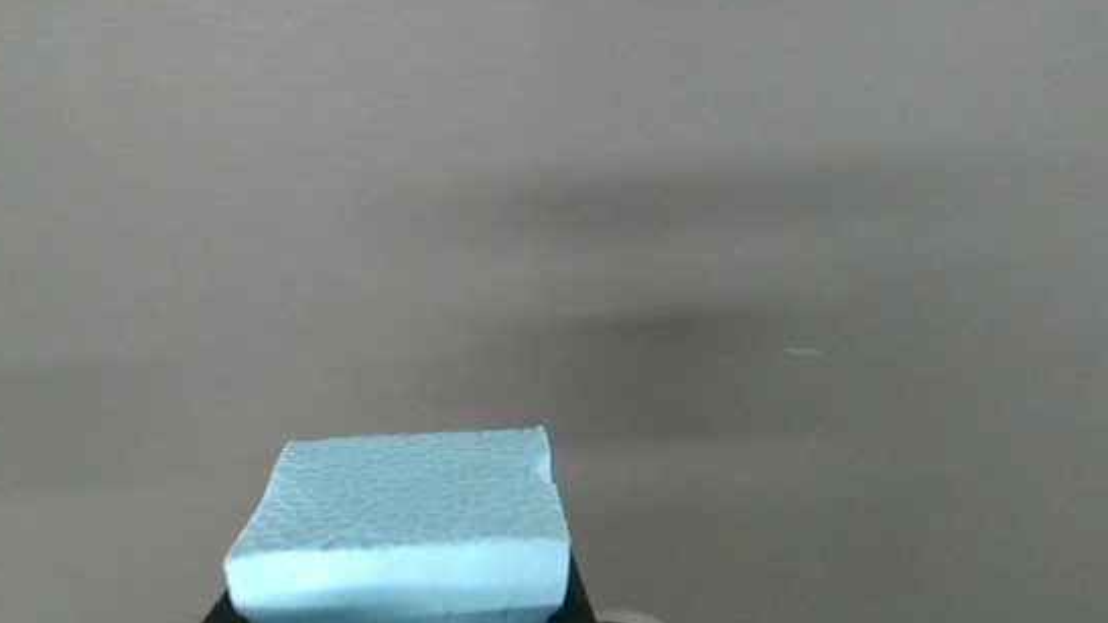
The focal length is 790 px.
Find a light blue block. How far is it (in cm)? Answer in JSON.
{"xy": [398, 565], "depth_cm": 13.0}
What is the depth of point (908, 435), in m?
0.424
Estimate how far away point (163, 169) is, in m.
0.378
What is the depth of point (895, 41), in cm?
36.1
